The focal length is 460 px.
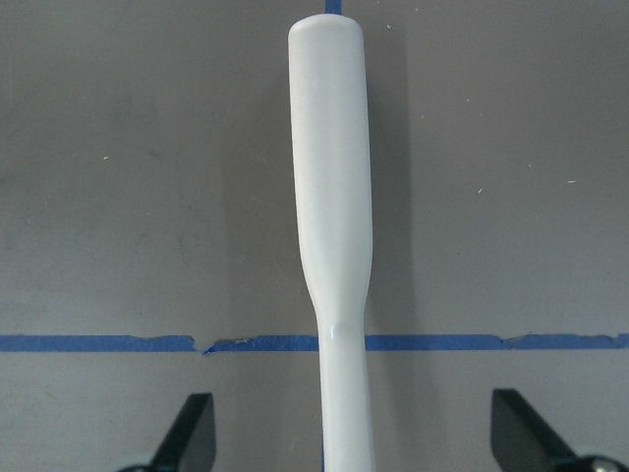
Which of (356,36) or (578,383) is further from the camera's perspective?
(578,383)

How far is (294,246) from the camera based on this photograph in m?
0.280

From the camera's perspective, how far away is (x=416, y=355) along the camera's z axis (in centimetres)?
28.6

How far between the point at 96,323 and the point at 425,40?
26.3 centimetres

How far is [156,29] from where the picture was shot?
27.1cm

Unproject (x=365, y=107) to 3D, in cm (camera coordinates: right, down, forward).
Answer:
(2.6, -6.7, 23.7)

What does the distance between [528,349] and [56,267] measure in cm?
29.6

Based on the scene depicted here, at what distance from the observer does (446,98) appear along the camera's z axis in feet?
0.924

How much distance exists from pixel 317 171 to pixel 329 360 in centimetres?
9.4

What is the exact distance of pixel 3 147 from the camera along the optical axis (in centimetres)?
26.9

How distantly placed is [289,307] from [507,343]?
0.140m

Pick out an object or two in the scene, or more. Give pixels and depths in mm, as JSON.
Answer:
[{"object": "white brush", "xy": [334, 196], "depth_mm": 228}]

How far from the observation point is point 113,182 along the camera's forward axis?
27.3 cm

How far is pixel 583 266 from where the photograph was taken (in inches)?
11.43

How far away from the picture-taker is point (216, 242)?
0.910 ft

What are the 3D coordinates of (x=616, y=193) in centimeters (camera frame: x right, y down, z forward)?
(19.2, -2.8, 29.0)

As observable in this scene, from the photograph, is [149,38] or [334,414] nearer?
[334,414]

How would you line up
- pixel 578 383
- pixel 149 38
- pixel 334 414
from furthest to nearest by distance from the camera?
pixel 578 383
pixel 149 38
pixel 334 414
